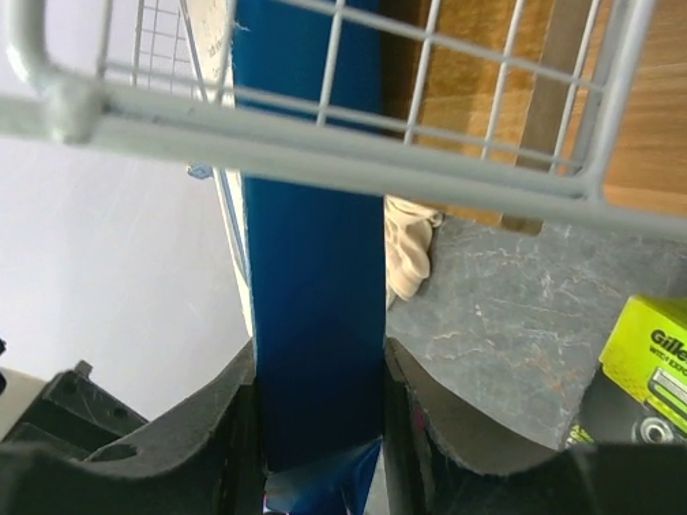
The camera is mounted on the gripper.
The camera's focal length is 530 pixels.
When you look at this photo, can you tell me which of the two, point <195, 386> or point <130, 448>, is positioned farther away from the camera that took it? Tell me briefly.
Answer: point <195, 386>
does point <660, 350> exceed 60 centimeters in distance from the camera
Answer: No.
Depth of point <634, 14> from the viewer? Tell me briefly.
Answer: I'd estimate 7.6 centimeters.
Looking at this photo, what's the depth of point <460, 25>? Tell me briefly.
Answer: 9.8 centimeters, roughly.
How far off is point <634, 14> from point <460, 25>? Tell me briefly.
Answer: About 3.0 centimeters.
